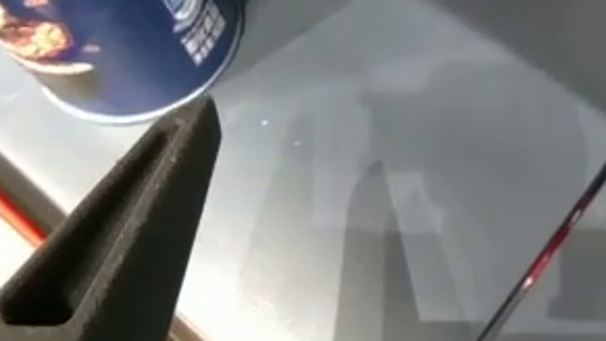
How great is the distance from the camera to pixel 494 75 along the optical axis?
224 mm

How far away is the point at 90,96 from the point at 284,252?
0.076 metres

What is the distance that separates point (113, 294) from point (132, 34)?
127mm

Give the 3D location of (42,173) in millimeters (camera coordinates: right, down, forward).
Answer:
(-82, 1, 240)

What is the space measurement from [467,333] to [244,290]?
6.9cm

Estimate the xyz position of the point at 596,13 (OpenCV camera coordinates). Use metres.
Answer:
(0.104, -0.056, 0.226)

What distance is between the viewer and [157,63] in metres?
0.214

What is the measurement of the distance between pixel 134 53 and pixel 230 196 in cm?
5.3

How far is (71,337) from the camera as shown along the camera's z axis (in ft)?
0.259

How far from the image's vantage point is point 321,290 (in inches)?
8.23

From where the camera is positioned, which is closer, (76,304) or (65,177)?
(76,304)

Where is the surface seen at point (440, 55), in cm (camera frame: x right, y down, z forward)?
(4.7, -4.0, 23.0)

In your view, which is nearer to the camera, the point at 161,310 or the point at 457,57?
the point at 161,310

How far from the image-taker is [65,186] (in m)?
0.237

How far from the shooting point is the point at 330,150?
22.5cm

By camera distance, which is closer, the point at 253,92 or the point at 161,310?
the point at 161,310

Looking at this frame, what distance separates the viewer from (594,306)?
192 mm

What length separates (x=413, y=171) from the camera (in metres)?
0.217

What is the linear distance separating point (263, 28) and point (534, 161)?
4.18 inches

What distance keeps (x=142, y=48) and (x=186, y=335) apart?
0.086 metres

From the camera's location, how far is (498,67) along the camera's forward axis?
0.737ft
